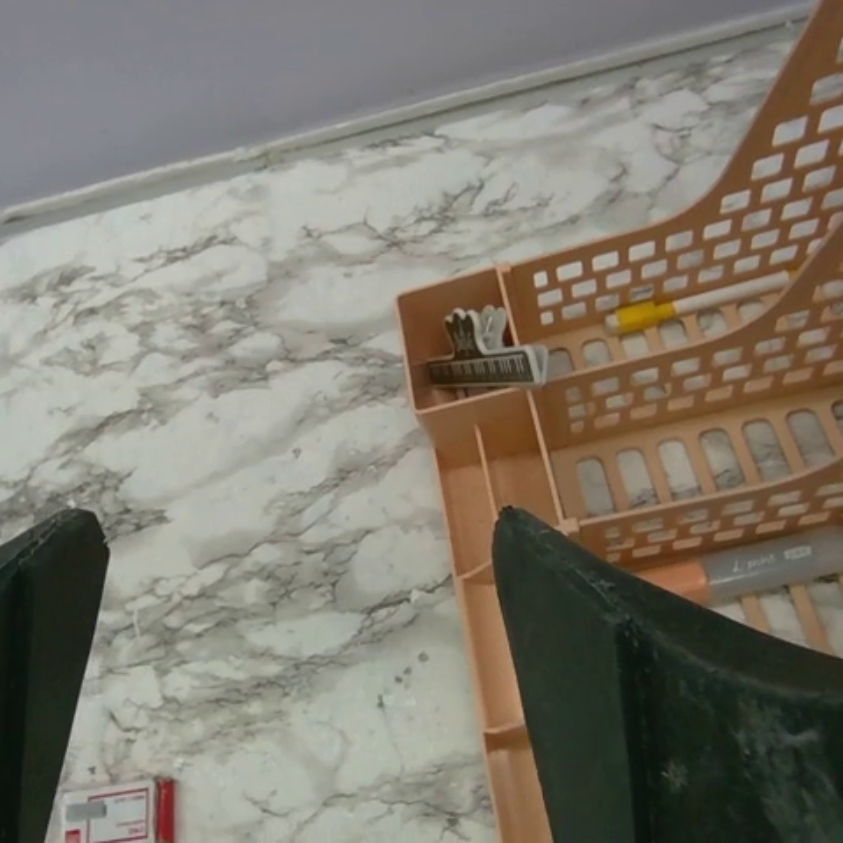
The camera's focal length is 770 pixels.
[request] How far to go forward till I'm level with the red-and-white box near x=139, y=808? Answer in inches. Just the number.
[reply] 1.3
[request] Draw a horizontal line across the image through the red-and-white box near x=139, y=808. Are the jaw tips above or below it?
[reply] above
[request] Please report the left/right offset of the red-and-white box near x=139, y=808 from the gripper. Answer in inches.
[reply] left by 4.0
